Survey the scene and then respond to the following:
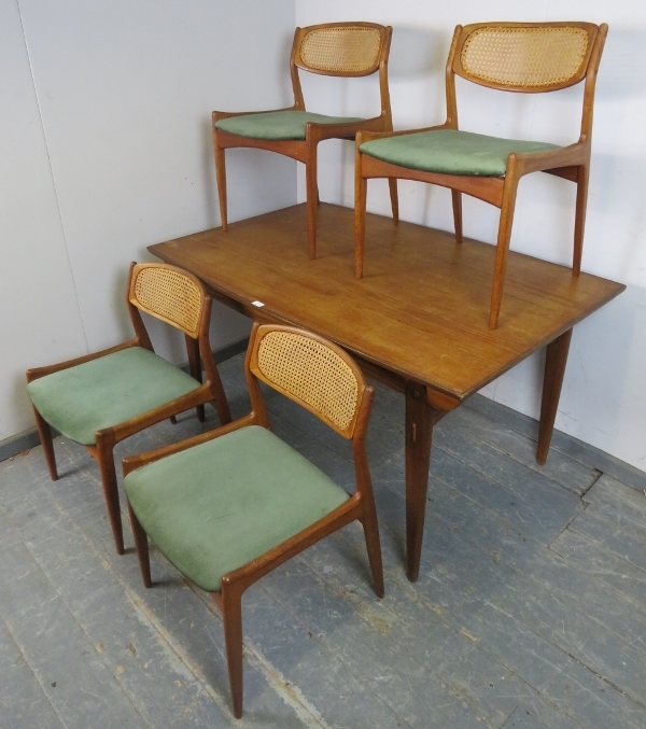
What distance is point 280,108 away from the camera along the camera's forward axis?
231cm

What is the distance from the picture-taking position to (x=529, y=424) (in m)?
2.04

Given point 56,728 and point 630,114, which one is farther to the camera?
point 630,114

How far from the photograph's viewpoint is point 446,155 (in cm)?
140

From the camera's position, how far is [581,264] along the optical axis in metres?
1.73

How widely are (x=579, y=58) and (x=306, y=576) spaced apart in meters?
1.48

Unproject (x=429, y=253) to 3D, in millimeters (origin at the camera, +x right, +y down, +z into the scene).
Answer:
(336, -351, 1880)

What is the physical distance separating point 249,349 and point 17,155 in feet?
3.02

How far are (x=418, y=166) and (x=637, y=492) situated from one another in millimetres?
1189

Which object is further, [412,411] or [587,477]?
[587,477]

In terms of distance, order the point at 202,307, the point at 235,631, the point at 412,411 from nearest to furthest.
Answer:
the point at 235,631 → the point at 412,411 → the point at 202,307

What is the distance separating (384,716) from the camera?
1.23m

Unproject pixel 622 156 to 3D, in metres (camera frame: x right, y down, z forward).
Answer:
(0.78, -0.54, 1.55)

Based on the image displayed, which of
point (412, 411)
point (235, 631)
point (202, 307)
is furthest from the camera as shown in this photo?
point (202, 307)

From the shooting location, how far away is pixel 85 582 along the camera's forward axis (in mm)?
1533

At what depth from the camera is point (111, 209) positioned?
1.95 m

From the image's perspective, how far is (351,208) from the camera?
2344mm

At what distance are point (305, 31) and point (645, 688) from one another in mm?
2153

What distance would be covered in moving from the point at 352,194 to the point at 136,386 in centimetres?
118

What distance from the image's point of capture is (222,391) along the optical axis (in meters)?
1.65

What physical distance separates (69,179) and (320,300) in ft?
2.90

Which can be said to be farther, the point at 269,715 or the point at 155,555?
the point at 155,555

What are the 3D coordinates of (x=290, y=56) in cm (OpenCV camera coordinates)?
(-12, -115, 221)
